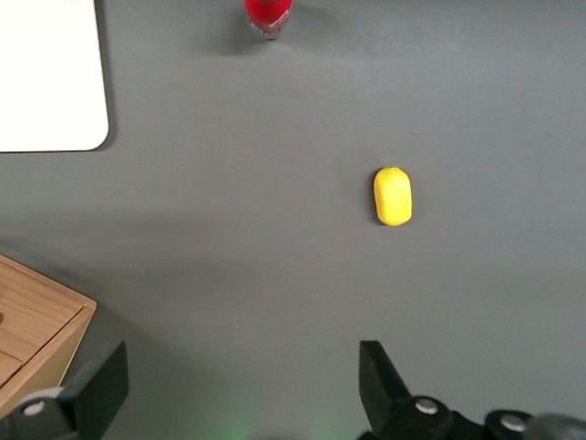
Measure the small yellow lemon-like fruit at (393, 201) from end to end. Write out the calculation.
True size ≈ 7.9 cm
Endpoints: (393, 167), (393, 225)
Apparent size = 225 - 167 = 58 px
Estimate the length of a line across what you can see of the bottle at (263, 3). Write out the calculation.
True size ≈ 4.9 cm
Endpoints: (243, 3), (291, 3)
Apparent size = 291 - 243 = 48 px
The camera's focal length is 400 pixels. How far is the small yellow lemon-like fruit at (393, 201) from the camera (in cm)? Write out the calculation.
Depth = focal length * true size / apparent size = 400 * 7.9 / 58 = 54.5 cm
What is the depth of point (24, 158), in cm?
56.1
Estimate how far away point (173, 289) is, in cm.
61.1
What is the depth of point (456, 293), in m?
0.605
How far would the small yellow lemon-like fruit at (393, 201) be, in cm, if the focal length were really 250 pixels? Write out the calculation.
Depth = focal length * true size / apparent size = 250 * 7.9 / 58 = 34.1 cm
